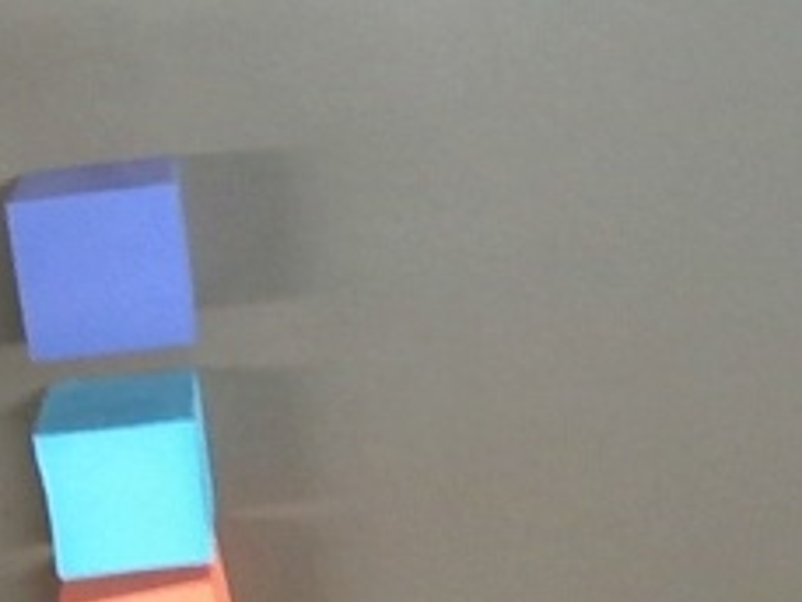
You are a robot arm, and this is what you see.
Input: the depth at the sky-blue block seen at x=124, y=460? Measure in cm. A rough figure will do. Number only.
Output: 51
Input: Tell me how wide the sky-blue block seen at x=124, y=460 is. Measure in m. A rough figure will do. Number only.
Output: 0.06
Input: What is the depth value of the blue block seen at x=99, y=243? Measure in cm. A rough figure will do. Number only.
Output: 48
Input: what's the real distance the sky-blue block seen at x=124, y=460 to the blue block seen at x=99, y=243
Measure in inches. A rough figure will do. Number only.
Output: 3
